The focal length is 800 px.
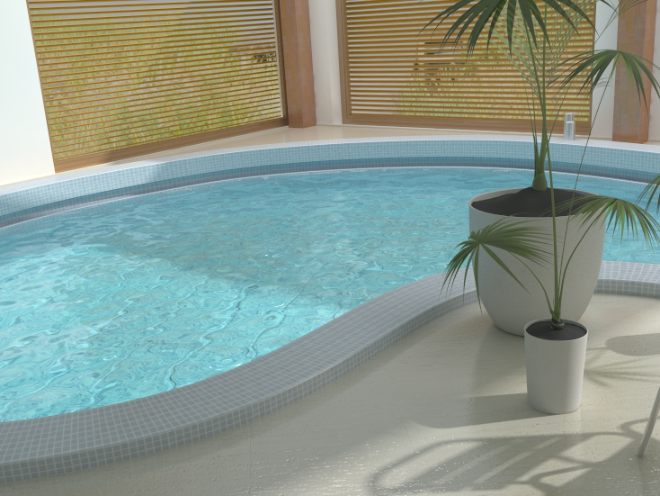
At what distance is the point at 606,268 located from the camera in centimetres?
465

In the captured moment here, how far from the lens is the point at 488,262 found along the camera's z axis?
3.84 metres

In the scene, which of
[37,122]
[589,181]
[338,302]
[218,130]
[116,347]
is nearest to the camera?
[116,347]

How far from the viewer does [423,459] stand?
2.92m

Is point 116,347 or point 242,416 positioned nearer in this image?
point 242,416

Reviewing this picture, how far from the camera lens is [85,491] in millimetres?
2847

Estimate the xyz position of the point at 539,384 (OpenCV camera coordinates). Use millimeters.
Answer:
(840, 547, 3176)

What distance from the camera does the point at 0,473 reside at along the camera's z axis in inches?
115

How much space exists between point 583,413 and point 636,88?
6.52 m

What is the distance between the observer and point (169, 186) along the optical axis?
9525mm

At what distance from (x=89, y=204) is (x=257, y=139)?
10.1ft

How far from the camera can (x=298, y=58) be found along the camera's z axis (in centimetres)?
1177

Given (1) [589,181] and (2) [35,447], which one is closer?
(2) [35,447]

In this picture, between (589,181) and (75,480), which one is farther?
(589,181)

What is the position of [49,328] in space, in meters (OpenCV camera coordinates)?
(-1.84, 0.53, 5.22)

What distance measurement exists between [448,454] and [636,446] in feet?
2.27

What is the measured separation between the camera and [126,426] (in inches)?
123

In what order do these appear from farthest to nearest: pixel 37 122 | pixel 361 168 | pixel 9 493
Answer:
pixel 361 168 > pixel 37 122 > pixel 9 493

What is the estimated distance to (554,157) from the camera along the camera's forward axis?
29.5ft

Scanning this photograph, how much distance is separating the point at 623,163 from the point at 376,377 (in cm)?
572

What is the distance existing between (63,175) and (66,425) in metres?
6.21

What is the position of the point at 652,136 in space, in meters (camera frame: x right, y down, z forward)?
(3.64, -1.26, 9.08)

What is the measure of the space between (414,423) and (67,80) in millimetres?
8029
